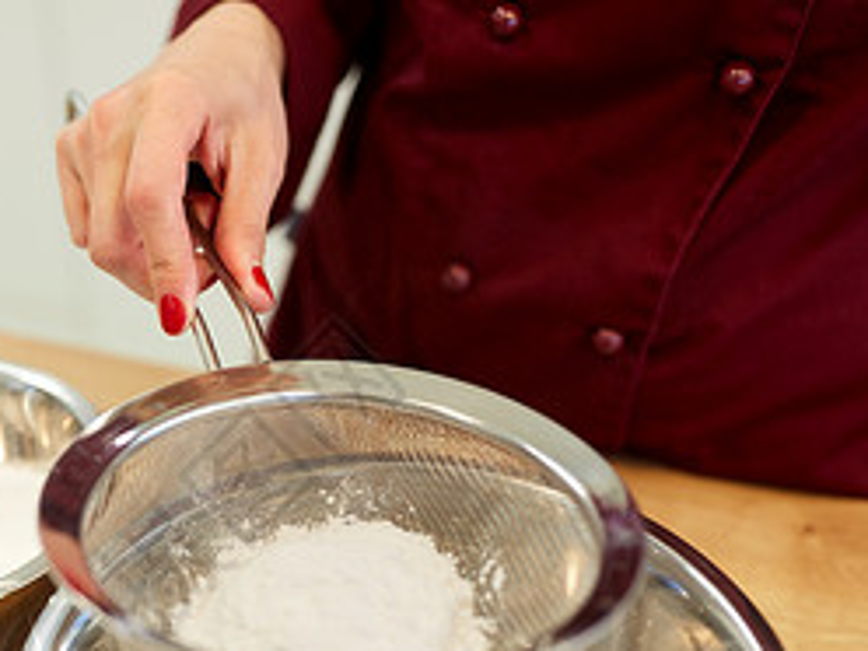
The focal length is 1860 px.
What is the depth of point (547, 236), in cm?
78.6
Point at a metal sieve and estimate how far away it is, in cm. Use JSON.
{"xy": [330, 474], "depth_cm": 66.4}
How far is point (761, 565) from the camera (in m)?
0.75
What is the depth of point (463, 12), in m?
0.77
